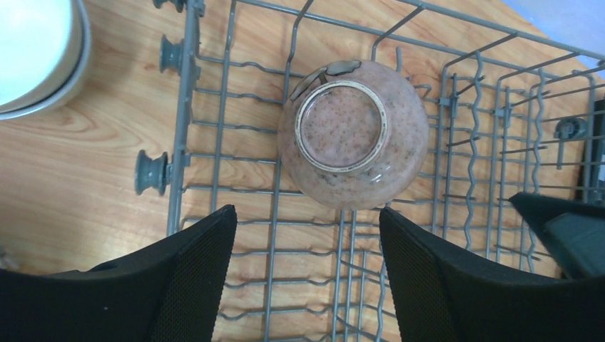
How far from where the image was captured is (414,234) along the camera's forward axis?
4.10 inches

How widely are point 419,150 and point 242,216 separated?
167 mm

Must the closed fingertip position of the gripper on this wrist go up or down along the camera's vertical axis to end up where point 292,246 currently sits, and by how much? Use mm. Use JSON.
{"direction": "down", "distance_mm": 54}

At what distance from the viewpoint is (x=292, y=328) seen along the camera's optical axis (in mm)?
306

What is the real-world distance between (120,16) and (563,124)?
0.508 metres

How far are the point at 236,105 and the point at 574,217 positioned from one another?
0.848 feet

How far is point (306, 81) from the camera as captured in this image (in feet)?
0.785

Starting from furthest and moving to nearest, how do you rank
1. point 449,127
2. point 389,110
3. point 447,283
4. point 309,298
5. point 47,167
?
point 449,127 → point 309,298 → point 47,167 → point 389,110 → point 447,283

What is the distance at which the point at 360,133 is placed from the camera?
215 mm

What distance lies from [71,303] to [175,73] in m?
0.258

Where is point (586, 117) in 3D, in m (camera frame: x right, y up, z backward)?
(0.404, 0.083, -0.441)

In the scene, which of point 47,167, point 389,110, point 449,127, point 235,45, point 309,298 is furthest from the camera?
point 449,127

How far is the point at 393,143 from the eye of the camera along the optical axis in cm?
21.3

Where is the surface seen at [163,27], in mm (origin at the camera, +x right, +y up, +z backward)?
(-126, 128, -266)

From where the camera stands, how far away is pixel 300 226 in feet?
1.010

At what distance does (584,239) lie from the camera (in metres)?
0.154

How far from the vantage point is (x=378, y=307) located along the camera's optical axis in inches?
13.10

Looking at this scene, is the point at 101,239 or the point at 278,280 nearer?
the point at 101,239

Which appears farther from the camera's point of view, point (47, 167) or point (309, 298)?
point (309, 298)

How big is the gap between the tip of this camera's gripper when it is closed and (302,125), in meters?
0.093

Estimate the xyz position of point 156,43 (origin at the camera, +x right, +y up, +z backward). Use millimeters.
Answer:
(-131, 113, -265)

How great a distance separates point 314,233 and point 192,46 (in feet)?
0.660

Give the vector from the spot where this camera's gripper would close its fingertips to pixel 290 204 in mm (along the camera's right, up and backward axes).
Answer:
(-17, -12, -155)

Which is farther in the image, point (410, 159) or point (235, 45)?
point (235, 45)

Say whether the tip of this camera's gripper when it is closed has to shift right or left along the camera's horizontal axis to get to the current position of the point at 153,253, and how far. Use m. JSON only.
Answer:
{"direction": "left", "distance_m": 0.043}

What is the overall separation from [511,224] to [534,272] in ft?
0.253

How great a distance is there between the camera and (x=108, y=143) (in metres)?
0.254
